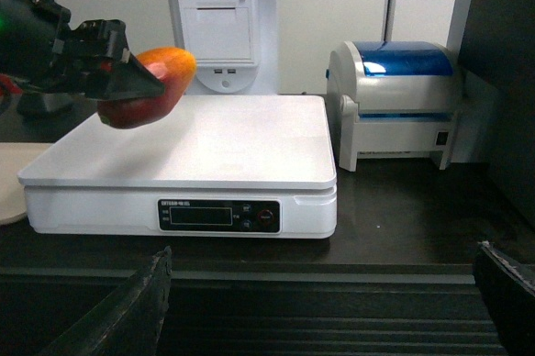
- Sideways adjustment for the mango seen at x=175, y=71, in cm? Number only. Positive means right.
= -11.6
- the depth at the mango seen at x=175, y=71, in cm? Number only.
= 35.4
